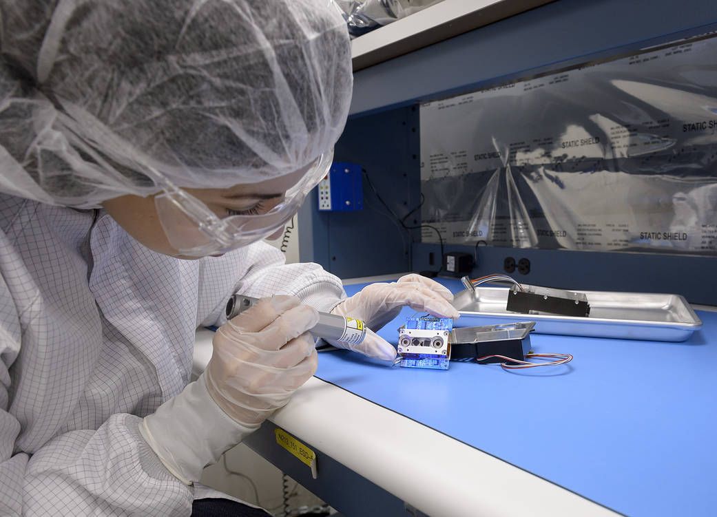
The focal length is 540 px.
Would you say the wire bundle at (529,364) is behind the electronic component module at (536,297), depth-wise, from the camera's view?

no

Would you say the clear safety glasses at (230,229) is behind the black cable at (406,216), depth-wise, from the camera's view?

no

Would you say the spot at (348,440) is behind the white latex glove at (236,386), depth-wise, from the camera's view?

no

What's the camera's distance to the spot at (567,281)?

0.879m

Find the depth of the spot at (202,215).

0.391m

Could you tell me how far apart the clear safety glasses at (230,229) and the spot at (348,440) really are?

0.184m

